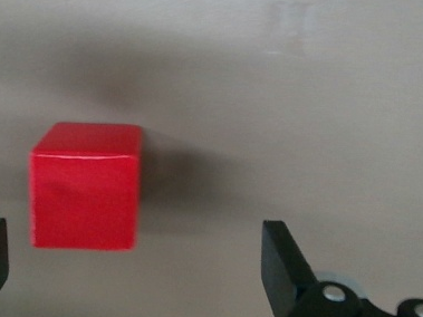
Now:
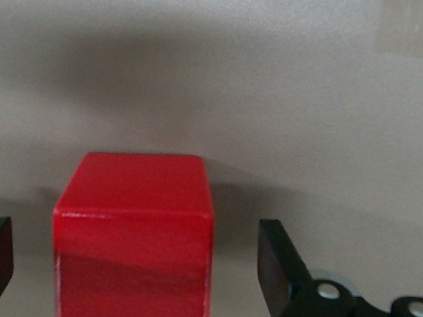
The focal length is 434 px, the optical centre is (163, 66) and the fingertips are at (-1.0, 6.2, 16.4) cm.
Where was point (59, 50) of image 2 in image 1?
[37, 48]
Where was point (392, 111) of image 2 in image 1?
[279, 93]
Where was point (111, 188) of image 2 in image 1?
[71, 141]
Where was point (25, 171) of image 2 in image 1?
[10, 136]
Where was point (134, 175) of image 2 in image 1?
[89, 135]
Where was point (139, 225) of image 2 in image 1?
[87, 162]
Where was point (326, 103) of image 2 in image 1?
[231, 88]
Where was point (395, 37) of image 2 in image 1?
[278, 40]
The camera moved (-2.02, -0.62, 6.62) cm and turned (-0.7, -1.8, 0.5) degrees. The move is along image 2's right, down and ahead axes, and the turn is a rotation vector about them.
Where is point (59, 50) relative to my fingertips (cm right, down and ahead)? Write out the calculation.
Same point in image 1: (37, 48)
Lens distortion: small
Corrected for the turn = (37, 48) rotated by (0.7, 1.8, -0.5) degrees = (51, 44)
Disparity in x = 51 − 59 = -8 px, too small to triangulate
Estimated depth ≈ 16.9 cm
Right of the camera = (x − centre x) × depth / focal length = (59 − 163) × 16.9 / 434 = -4.0 cm
Down from the camera = (y − centre y) × depth / focal length = (50 − 66) × 16.9 / 434 = -0.6 cm
Offset = (right, down, depth) − fingertips = (-4.0, -0.6, 16.9) − (-1.0, 6.2, 16.4) = (-3.0, -6.8, 0.5) cm
Would closing now pinch that exact spot? no
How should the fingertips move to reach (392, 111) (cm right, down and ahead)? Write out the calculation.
Same point in image 1: (279, 93)
Lens distortion: small
Corrected for the turn = (279, 93) rotated by (0.7, 1.8, -0.5) degrees = (294, 87)
Disparity in x = 294 − 392 = -98 px
Pixels from centre = 294 − 163 = 131 px
Depth = (focal length × move right − pixels from centre × move ahead) / disparity = (434 × (-2.02) − 131 × 6.62) / (-98) = (-876.68 − 867.22) / (-98) = -1743.9 / (-98) = 17.8 cm
Right of the camera = (x − centre x) × depth / focal length = (392 − 163) × 17.8 / 434 = 9.4 cm
Down from the camera = (y − centre y) × depth / focal length = (111 − 66) × 17.8 / 434 = 1.8 cm
Offset = (right, down, depth) − fingertips = (9.4, 1.8, 17.8) − (-1.0, 6.2, 16.4) = (10.4, -4.4, 1.4) cm
Would closing now pinch that exact spot? no
